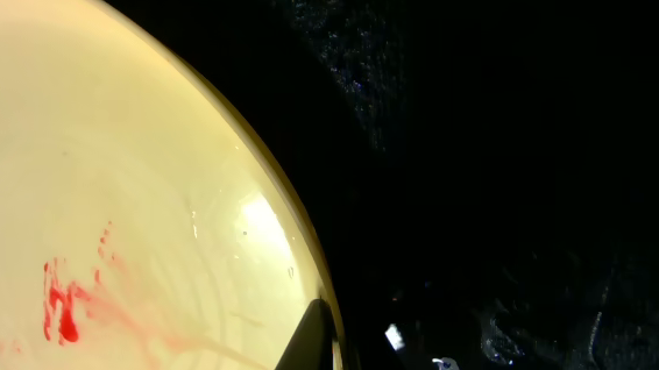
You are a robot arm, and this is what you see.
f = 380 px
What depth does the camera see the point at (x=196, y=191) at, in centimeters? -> 10.3
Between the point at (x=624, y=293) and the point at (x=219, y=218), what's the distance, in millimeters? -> 98
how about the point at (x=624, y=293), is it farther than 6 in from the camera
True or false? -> False
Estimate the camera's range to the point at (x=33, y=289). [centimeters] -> 13.1
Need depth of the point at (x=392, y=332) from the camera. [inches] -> 3.9
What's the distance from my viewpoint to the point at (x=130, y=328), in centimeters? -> 12.6
